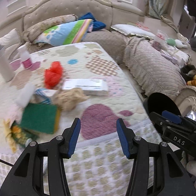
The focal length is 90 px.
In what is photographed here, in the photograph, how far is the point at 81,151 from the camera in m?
0.169

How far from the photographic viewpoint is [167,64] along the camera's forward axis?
640 millimetres

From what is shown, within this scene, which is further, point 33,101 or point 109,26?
point 109,26

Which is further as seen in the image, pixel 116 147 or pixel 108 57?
pixel 108 57

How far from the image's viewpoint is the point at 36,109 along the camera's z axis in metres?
0.184

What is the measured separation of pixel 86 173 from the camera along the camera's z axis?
14.2 centimetres

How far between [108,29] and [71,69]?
5.006ft

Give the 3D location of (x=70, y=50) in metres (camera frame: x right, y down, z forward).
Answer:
(-0.132, -0.233, 0.402)

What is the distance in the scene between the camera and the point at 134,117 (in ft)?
0.745

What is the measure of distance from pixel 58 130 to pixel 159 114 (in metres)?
0.422

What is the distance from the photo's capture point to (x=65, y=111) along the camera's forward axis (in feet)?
0.725

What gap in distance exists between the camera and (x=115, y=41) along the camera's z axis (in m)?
0.943

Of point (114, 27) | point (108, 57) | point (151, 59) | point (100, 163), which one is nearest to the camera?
point (100, 163)

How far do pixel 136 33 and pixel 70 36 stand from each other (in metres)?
0.932

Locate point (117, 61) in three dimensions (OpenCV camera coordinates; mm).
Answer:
(264, -482, 1146)

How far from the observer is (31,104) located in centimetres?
18.8

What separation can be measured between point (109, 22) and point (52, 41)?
3.604ft

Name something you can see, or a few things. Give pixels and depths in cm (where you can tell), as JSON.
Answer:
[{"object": "pink-labelled bottle", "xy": [25, 58], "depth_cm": 26.9}, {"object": "quilted table", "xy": [107, 101], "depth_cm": 24.9}, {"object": "white cylinder", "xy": [3, 64]}, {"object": "red crumpled bag", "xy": [53, 74], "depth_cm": 23.3}, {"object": "white box", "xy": [86, 87], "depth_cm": 24.6}, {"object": "green sponge", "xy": [39, 118], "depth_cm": 17.4}]
